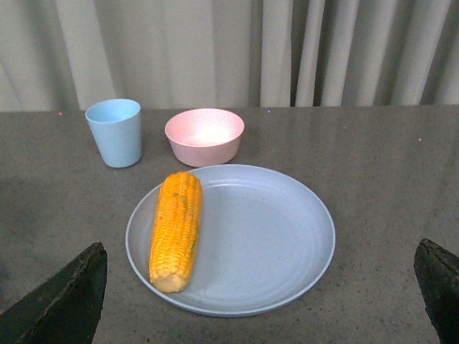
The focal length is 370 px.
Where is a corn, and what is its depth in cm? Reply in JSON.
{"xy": [175, 233], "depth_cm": 36.9}
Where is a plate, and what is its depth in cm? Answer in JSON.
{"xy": [267, 232], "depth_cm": 42.8}
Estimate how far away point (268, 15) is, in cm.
62.1
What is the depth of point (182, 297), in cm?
35.2
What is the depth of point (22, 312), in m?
0.071
